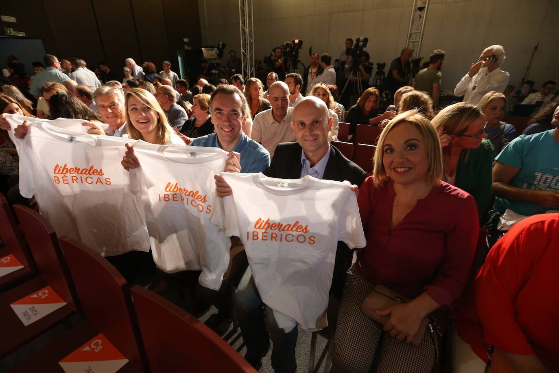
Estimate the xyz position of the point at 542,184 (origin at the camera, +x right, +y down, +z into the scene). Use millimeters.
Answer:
(1791, -15, 1724)

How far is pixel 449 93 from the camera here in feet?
25.9

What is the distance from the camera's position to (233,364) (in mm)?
645

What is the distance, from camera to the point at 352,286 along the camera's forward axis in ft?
4.80

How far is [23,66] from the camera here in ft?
22.9

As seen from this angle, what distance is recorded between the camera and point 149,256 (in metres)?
2.34

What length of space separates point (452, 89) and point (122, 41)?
1224cm

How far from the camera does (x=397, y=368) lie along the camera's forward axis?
3.69 feet

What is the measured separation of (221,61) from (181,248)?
13.0 metres

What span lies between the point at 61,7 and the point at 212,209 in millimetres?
11580

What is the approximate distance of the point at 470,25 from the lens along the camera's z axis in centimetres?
745

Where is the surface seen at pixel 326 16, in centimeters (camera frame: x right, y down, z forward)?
(174, -634, 945)

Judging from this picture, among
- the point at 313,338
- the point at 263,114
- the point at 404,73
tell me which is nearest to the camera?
the point at 313,338

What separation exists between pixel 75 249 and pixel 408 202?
5.14ft

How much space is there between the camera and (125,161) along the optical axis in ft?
5.19

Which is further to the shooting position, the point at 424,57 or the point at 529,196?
the point at 424,57

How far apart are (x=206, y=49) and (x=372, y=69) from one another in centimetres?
638

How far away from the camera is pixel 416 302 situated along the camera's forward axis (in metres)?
1.21

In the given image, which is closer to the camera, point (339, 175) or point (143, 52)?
point (339, 175)

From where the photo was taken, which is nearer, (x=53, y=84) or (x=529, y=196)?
(x=529, y=196)

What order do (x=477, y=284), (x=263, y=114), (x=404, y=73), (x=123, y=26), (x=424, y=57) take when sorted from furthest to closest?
1. (x=123, y=26)
2. (x=424, y=57)
3. (x=404, y=73)
4. (x=263, y=114)
5. (x=477, y=284)

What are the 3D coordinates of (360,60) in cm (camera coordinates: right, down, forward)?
(224, -346, 698)

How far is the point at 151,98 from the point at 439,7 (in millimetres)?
9421
